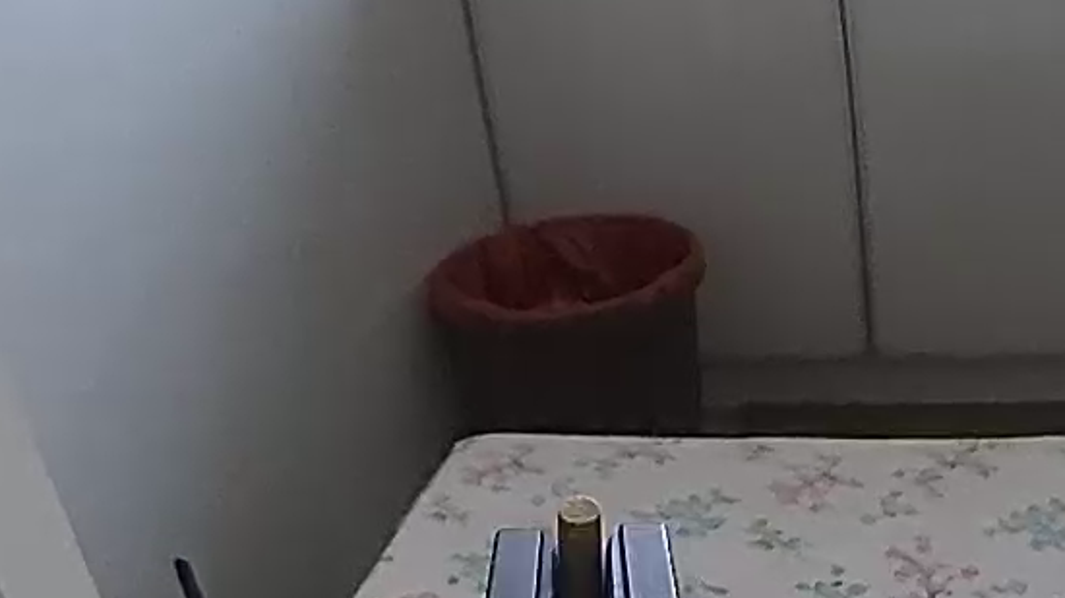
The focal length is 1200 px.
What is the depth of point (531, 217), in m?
1.33
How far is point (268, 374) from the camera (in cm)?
89.3
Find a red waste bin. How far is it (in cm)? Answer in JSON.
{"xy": [562, 316], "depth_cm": 102.8}
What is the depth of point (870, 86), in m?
1.16
